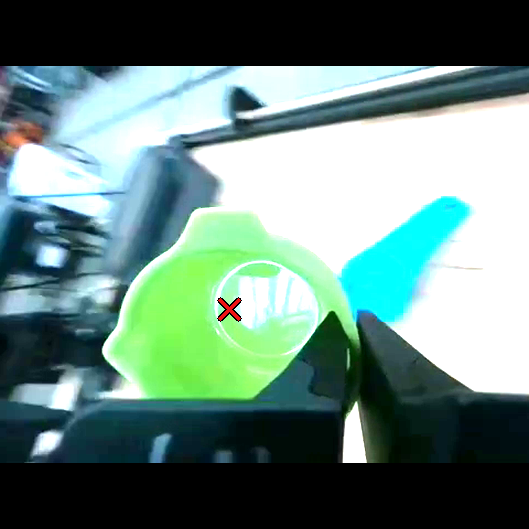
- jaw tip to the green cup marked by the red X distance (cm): 4.4
